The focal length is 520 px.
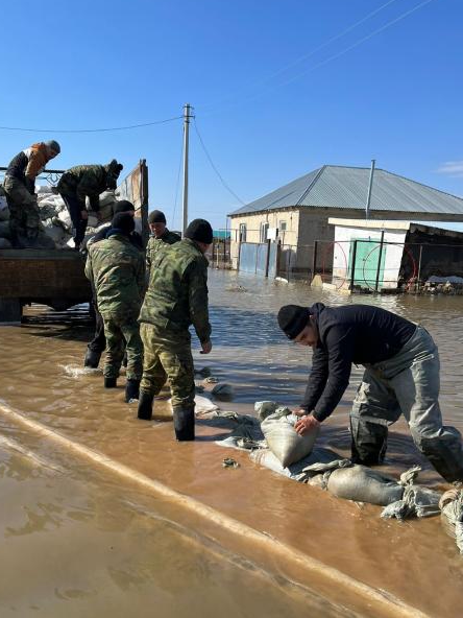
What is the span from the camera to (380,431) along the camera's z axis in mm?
3254

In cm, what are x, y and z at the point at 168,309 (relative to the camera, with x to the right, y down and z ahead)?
(-42, 0, 350)

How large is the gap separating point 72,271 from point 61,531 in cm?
504

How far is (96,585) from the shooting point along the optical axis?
2.00 m

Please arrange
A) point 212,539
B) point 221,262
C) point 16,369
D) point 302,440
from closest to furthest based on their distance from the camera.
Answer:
point 212,539 → point 302,440 → point 16,369 → point 221,262

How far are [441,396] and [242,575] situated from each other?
12.0 feet

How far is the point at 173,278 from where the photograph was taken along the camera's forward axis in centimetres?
349

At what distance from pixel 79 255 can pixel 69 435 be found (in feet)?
12.1

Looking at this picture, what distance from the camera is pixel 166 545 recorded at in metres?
2.28

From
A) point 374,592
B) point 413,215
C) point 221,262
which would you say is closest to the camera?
point 374,592

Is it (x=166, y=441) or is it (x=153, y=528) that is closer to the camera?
(x=153, y=528)

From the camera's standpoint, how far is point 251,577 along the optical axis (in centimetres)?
206

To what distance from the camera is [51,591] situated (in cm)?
195

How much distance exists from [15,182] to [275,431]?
513 cm

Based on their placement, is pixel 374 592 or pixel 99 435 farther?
pixel 99 435

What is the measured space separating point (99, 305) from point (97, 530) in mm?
2539

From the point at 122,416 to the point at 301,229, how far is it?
22.5 metres

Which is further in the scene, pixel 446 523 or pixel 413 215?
pixel 413 215

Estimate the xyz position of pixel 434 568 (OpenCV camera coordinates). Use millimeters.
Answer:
(876, 1119, 2214)

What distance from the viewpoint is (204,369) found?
5.81 m

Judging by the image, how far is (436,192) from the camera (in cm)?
3204

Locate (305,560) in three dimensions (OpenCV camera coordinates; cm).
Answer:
(31, 106, 216)

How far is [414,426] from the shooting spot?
2894mm
